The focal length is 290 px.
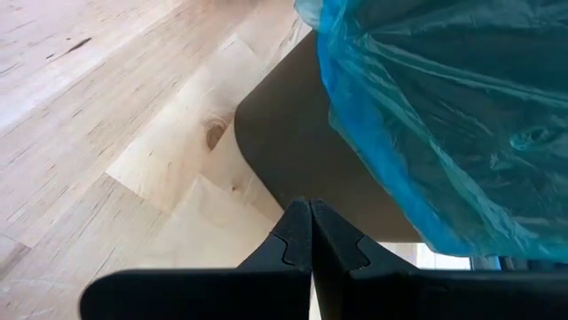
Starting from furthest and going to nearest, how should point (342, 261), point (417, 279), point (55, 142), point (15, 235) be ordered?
1. point (55, 142)
2. point (15, 235)
3. point (342, 261)
4. point (417, 279)

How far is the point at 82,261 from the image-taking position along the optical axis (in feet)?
0.450

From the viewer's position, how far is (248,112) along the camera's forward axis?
0.214 metres

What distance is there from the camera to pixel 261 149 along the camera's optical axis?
209 millimetres

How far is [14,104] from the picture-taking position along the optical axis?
13.8cm

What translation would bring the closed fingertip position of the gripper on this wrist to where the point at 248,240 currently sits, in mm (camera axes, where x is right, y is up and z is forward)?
(-38, -37, 97)

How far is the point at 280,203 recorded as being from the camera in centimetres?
23.2

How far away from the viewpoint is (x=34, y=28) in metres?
0.155

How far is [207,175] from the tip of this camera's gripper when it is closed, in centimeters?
11.3

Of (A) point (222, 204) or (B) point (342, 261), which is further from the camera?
(A) point (222, 204)

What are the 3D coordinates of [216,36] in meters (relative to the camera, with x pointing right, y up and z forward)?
(-0.062, 0.112, 0.252)

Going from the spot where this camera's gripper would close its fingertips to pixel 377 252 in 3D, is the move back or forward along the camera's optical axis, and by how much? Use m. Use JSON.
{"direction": "back", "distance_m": 0.044}

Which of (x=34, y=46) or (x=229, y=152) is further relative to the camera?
(x=229, y=152)

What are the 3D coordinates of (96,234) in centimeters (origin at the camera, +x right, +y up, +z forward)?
(-9.6, -3.6, 14.4)

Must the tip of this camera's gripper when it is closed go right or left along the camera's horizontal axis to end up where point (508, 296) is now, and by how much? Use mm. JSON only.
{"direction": "right", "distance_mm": 18}

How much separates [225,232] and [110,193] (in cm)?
7.5

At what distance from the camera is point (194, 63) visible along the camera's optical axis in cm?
22.5

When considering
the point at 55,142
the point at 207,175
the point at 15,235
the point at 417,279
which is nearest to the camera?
the point at 417,279

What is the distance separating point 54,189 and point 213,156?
0.095 meters

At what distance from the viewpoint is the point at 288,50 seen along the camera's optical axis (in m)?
0.327

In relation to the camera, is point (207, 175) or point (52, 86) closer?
point (52, 86)

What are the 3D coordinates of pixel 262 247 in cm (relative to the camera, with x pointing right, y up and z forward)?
(-0.6, -2.0, 6.8)

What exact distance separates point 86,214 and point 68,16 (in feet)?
0.392

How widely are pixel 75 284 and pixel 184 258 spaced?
0.054 metres

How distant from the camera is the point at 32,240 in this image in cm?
12.7

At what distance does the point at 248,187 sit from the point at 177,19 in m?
0.146

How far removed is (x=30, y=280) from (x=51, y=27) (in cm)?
13.5
